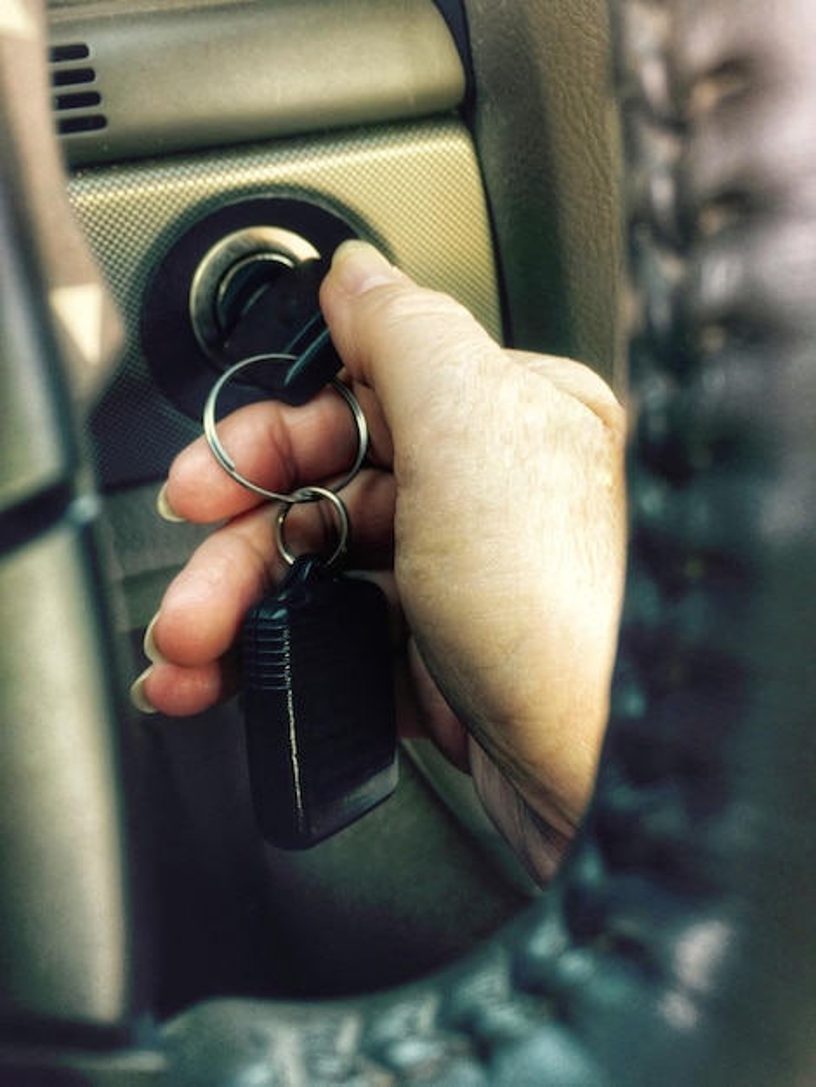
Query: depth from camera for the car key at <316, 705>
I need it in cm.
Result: I'd estimate 33.7 cm.
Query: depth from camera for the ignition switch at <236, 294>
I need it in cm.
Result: Its depth is about 37.7 cm.
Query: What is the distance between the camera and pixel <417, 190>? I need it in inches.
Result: Roughly 15.0 in.
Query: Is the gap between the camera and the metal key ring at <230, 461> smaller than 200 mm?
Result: no
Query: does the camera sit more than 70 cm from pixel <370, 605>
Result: no
